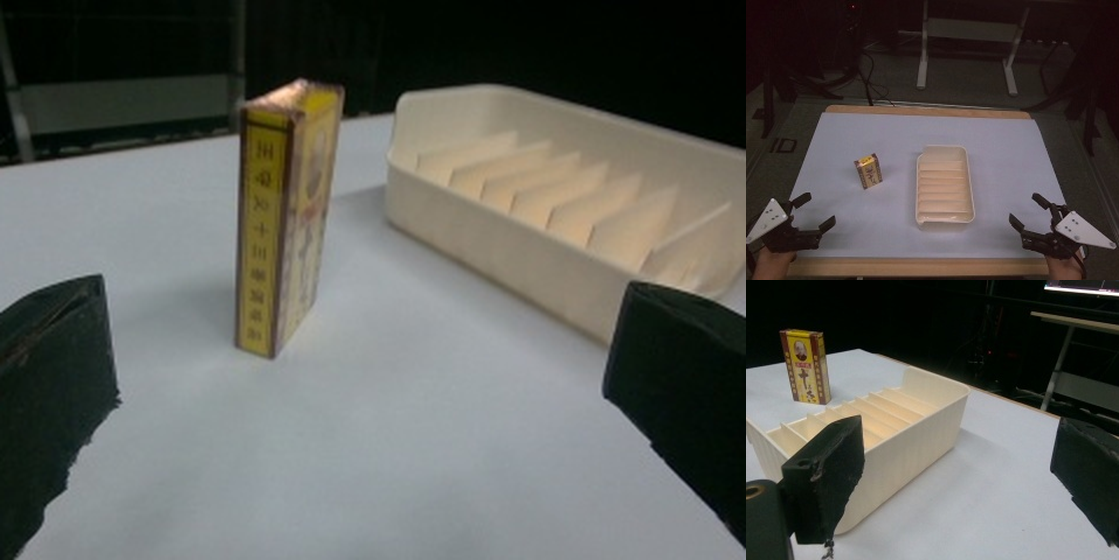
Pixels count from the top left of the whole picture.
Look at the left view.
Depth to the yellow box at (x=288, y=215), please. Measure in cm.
21.2 centimetres
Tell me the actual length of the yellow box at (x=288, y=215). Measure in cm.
12.9 centimetres
